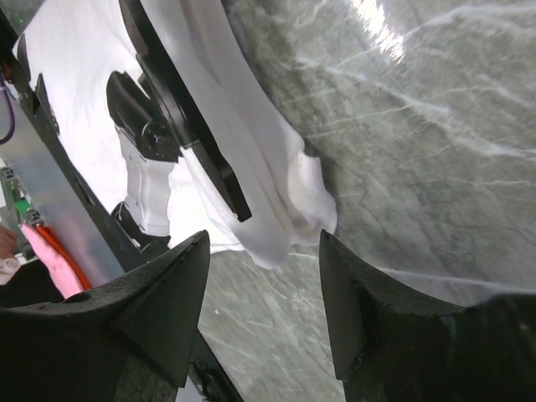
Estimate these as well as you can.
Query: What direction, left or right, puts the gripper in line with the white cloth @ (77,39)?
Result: Left
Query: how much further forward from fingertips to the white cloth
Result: About 0.129 m
